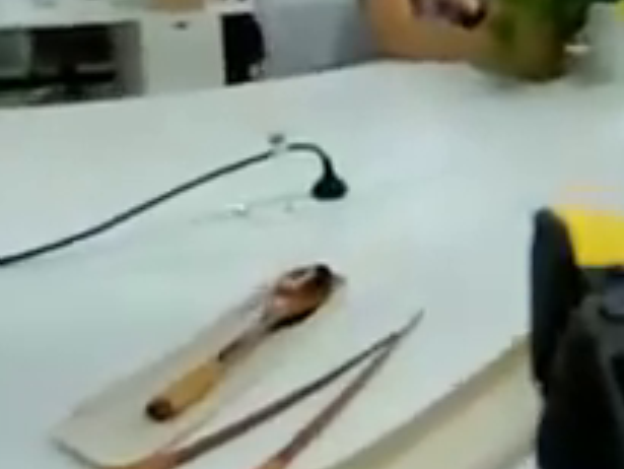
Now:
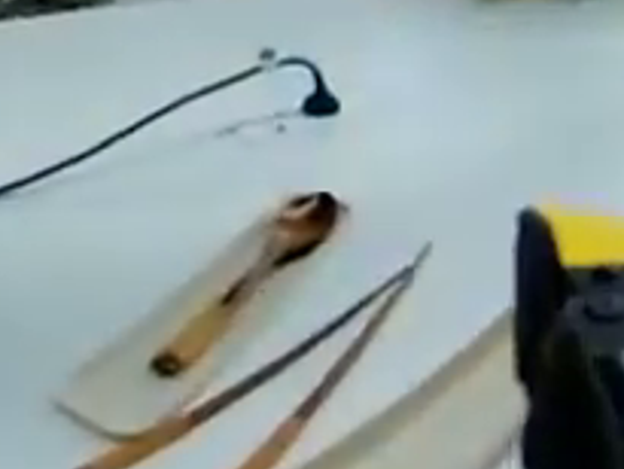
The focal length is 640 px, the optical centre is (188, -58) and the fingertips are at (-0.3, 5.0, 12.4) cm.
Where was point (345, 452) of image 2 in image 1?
out of view
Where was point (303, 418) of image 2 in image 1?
[286, 457]
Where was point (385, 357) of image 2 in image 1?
[368, 409]
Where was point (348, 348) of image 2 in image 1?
[334, 400]
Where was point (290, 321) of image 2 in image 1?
[281, 377]
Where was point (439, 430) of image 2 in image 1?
[422, 464]
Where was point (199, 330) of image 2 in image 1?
[193, 381]
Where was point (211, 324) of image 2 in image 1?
[205, 377]
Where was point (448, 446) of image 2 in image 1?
out of view
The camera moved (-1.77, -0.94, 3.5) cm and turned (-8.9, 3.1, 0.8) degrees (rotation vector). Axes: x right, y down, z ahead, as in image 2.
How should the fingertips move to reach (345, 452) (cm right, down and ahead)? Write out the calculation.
Match in image 1: out of view, so can't triangulate
Depth ≈ 20.4 cm
Right of the camera ≈ 6.8 cm
Down from the camera ≈ 22.0 cm
From the fingertips = (right, down, depth) − fingertips = (6.8, 22.0, 20.4) − (-0.3, 5.0, 12.4) = (7.1, 17.0, 8.0) cm
Would the fingertips close on that exact spot? no
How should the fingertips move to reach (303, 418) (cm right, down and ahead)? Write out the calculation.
Match in image 1: (286, 457)
Lens distortion: too large to triangulate
Depth ≈ 22.9 cm
Right of the camera ≈ 5.3 cm
Down from the camera ≈ 21.7 cm
From the fingertips = (right, down, depth) − fingertips = (5.3, 21.7, 22.9) − (-0.3, 5.0, 12.4) = (5.6, 16.7, 10.5) cm
Would the fingertips close on that exact spot? no
